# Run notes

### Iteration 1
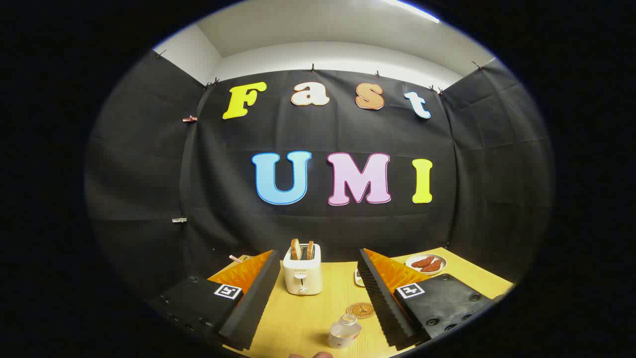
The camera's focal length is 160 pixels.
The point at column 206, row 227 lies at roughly 29.3 inches from the camera.
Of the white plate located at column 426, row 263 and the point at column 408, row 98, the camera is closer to the white plate located at column 426, row 263.
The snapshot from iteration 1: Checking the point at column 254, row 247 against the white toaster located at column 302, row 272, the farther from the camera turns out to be the point at column 254, row 247.

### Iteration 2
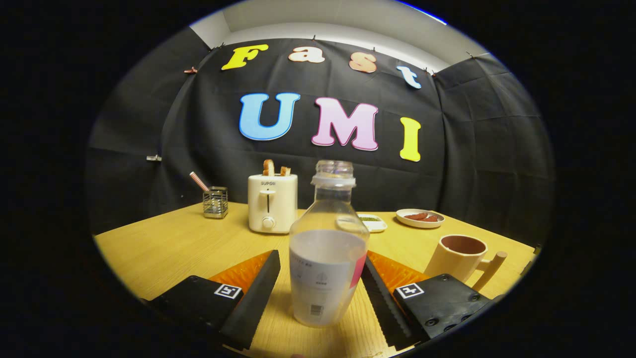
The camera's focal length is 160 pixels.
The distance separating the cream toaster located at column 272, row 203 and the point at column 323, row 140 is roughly 19.8 inches.
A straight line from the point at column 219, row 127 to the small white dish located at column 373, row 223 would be 33.5 inches long.
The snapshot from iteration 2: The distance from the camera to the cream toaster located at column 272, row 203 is 14.8 inches.
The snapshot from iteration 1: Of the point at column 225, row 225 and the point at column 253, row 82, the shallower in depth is the point at column 225, row 225.

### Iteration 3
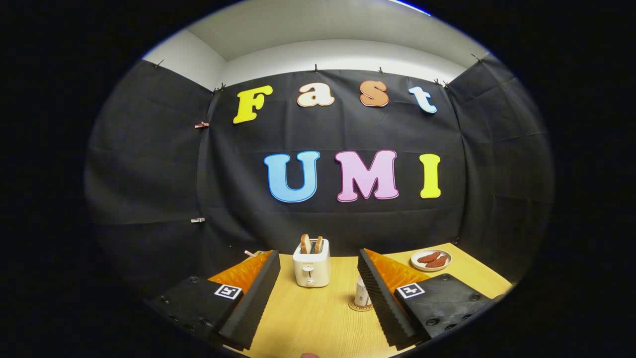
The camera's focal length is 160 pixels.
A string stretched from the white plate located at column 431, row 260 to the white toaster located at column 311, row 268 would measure 21.7 inches.
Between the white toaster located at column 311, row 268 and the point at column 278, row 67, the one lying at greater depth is the point at column 278, row 67.
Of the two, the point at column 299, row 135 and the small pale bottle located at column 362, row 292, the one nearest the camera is the small pale bottle located at column 362, row 292.
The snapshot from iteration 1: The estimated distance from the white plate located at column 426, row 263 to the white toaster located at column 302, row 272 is 22.5 inches.
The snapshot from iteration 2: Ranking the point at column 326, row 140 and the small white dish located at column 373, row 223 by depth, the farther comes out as the point at column 326, row 140.
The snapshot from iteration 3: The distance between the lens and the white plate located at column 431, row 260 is 21.8 inches.
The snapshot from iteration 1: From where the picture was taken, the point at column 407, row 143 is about 36.0 inches away.
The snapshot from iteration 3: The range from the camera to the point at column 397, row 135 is 35.1 inches.
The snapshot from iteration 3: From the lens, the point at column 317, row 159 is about 34.7 inches away.
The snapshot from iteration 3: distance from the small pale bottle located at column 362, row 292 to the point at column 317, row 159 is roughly 29.4 inches
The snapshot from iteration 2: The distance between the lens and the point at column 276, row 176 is 16.1 inches.
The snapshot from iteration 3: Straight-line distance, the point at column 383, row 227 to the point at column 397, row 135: 25.2 inches.
